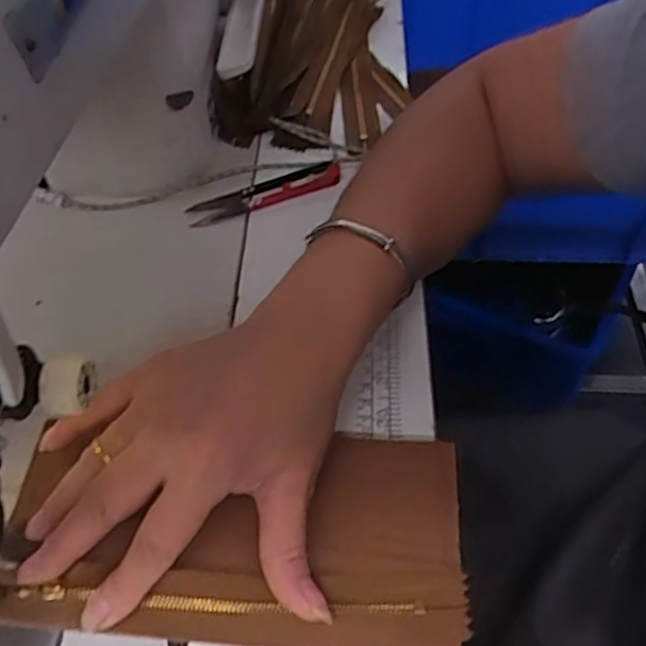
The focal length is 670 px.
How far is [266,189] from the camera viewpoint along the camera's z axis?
0.451 meters

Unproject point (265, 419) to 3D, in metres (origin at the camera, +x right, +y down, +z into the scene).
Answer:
(-0.024, 0.041, 0.282)

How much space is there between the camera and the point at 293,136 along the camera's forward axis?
47.6 centimetres

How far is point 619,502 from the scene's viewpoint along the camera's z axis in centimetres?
44.6

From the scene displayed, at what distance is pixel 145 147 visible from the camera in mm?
425

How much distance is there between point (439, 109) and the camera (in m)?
0.389

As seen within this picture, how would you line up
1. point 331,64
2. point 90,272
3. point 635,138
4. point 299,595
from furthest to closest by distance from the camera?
1. point 331,64
2. point 90,272
3. point 635,138
4. point 299,595

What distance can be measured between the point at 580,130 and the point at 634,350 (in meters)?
0.795

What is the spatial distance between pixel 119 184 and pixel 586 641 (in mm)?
412

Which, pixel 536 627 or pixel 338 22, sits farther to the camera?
pixel 338 22

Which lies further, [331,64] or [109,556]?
[331,64]

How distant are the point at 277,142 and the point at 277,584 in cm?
31.2

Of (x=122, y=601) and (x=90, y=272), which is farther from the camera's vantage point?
(x=90, y=272)

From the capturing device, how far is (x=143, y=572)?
0.918 feet

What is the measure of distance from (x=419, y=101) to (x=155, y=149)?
172 mm

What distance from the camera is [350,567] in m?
0.299

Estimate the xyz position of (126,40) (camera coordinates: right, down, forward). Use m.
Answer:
(-0.095, -0.136, 0.318)

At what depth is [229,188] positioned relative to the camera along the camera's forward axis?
45.5 centimetres

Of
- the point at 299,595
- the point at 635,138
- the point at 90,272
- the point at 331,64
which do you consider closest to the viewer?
the point at 299,595

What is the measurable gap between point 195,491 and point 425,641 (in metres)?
0.112

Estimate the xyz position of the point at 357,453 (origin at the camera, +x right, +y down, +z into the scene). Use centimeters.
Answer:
(1.7, 6.5, 33.3)

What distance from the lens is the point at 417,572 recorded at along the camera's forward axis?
0.296 m

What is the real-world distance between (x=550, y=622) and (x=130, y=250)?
1.155ft
